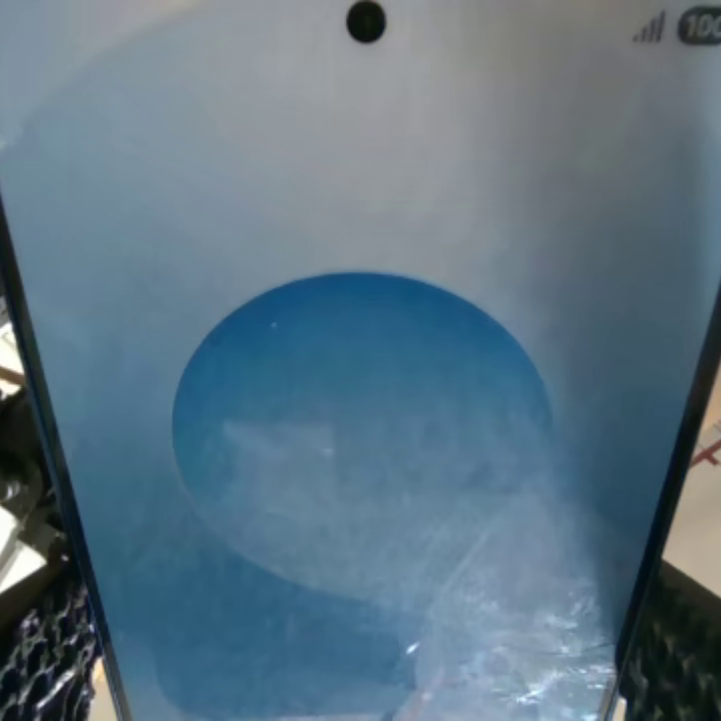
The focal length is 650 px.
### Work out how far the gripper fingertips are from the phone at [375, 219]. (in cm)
I estimate 5.7 centimetres.

